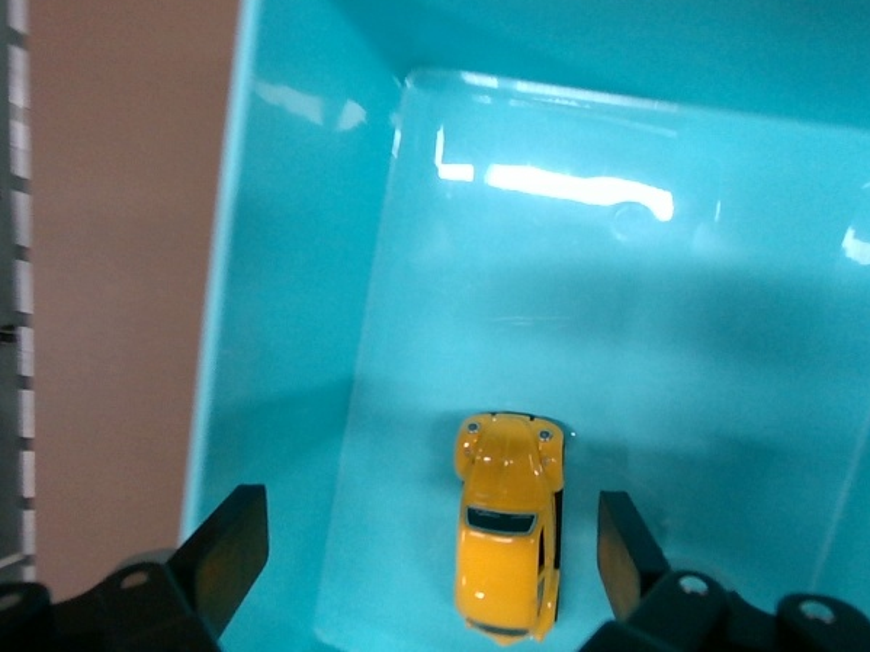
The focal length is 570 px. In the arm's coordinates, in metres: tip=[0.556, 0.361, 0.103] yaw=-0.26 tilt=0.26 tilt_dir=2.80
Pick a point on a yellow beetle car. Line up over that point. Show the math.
Yellow beetle car: at (509, 452)
Going straight down, the gripper lands at: (494, 440)
Error right in the picture ≈ 0.006 m
Error up in the picture ≈ -0.005 m
Picture right, in the arm's axes = (cos(yaw), sin(yaw)) = (cos(-0.26), sin(-0.26)) = (0.966, -0.257)
Picture up, in the arm's axes = (-sin(yaw), cos(yaw)) = (0.257, 0.966)
Move = error right · picture right + error up · picture up = 0.006 · (0.966, -0.257) + (-0.005) · (0.257, 0.966) = (0.005, -0.006) m
Goal = tip + move = (0.556, 0.361) + (0.005, -0.006) = (0.561, 0.355) m
Length of the move = √(0.005² + (-0.006)²) = 0.008 m
Lined up before the move (within 0.02 m)? 0.008 < 0.02, so yes
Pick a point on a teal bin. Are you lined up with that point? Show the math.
Teal bin: at (599, 193)
Going straight down, the gripper lands at: (494, 440)
Error right in the picture ≈ 0.044 m
Error up in the picture ≈ 0.107 m
Picture right, in the arm's axes = (cos(yaw), sin(yaw)) = (cos(-0.26), sin(-0.26)) = (0.966, -0.257)
Picture up, in the arm's axes = (-sin(yaw), cos(yaw)) = (0.257, 0.966)
Move = error right · picture right + error up · picture up = 0.044 · (0.966, -0.257) + 0.107 · (0.257, 0.966) = (0.070, 0.092) m
Goal = tip + move = (0.556, 0.361) + (0.070, 0.092) = (0.626, 0.453) m
Length of the move = √(0.070² + 0.092²) = 0.116 m
Lined up (within 0.02 m)? 0.116 ≥ 0.02, so no
